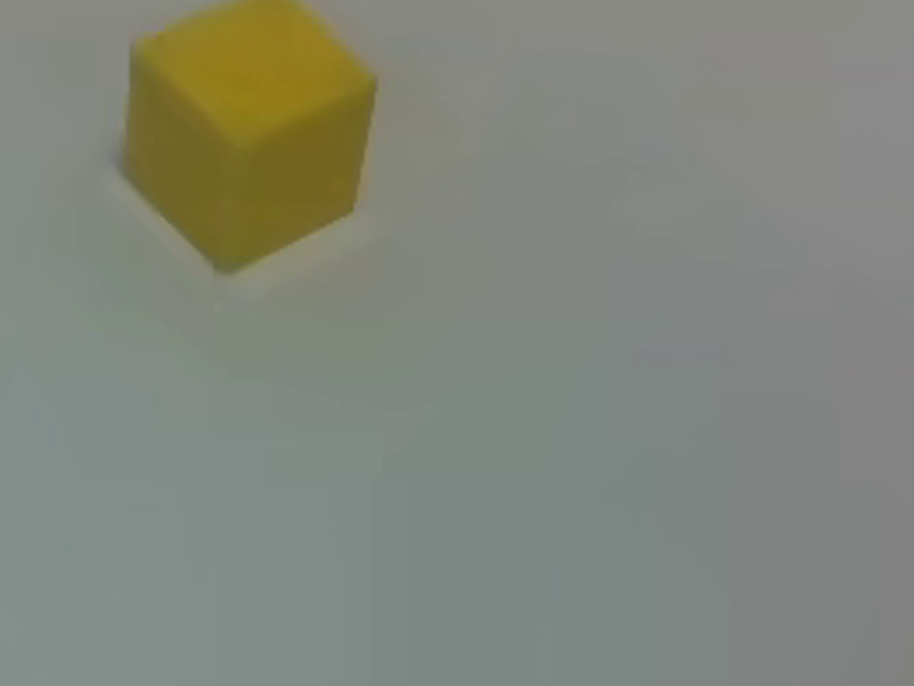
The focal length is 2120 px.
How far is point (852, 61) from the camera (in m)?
0.511
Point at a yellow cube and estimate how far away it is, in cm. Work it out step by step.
Location: (246, 131)
Opposite edges: (130, 185), (365, 67)
Span in pixels = sqrt((365 - 130)^2 + (185 - 67)^2) = 263 px
Actual span: about 5.9 cm
Depth = focal length * actual span / span in pixels = 2120 * 5.9 / 263 = 47.6 cm
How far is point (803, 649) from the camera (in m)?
0.415
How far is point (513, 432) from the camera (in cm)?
44.4
